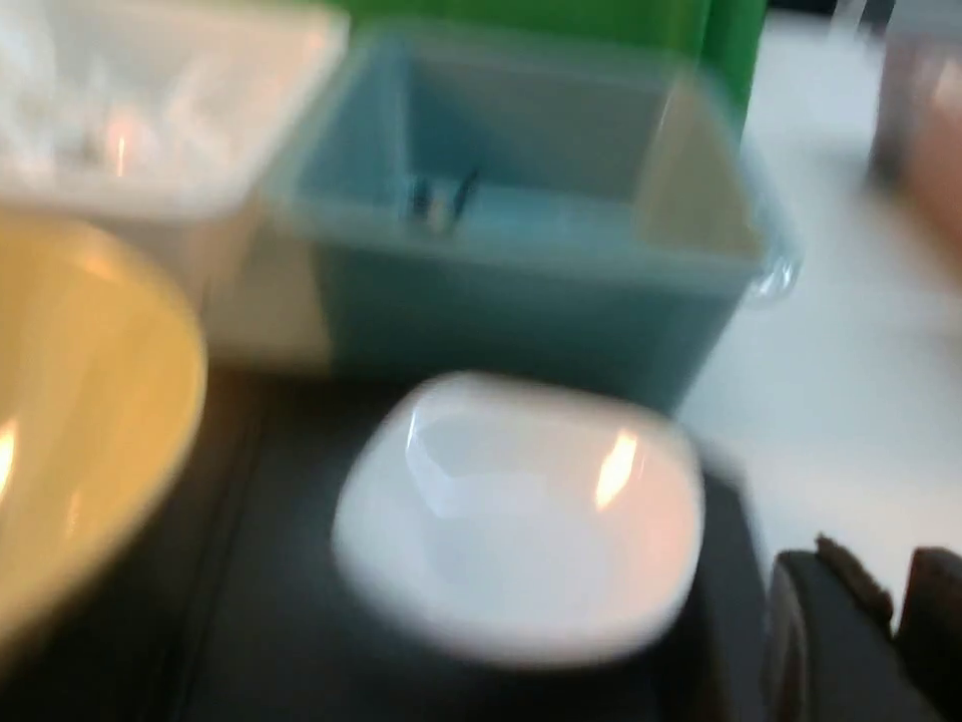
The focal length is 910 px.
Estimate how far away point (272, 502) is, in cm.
36.9
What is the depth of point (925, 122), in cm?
69.2
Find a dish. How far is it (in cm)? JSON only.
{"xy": [517, 517], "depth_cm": 36.7}
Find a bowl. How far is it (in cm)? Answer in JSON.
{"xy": [26, 422], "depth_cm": 33.3}
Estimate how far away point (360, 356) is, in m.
0.416
